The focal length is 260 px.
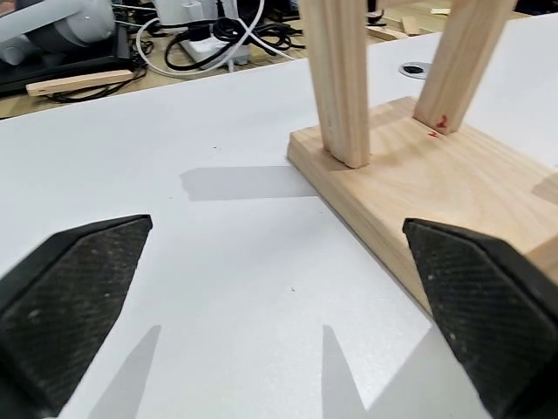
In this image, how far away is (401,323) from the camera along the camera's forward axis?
0.144 metres

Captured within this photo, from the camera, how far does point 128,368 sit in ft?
0.443

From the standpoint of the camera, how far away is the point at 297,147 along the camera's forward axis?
23.0 cm

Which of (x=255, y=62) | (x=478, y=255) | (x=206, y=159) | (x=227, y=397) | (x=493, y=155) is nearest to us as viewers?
(x=478, y=255)

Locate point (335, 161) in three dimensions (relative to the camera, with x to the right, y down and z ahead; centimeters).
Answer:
(4.5, -4.4, 20.6)

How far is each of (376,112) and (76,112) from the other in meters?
0.355

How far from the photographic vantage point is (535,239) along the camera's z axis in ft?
0.478

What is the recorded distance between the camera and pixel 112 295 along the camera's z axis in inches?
2.93

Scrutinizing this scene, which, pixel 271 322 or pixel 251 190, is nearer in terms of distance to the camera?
pixel 271 322

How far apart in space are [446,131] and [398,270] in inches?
5.23

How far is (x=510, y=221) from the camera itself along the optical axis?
155 millimetres

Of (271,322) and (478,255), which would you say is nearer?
(478,255)

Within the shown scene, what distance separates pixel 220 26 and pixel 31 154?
0.331 meters

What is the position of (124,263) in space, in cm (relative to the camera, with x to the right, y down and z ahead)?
(-4.7, 1.4, 8.1)

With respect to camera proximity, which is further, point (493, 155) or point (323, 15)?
point (493, 155)

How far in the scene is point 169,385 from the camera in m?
0.130

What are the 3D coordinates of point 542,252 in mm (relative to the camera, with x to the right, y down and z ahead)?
(149, 20, 147)

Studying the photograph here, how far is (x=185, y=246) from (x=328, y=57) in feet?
0.489

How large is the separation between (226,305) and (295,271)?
0.047 m

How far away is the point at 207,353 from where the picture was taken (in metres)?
0.139

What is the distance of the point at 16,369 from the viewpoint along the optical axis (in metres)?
0.045

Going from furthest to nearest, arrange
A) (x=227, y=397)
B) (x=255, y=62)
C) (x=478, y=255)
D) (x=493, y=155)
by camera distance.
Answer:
(x=255, y=62) → (x=493, y=155) → (x=227, y=397) → (x=478, y=255)

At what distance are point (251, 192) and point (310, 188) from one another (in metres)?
0.050
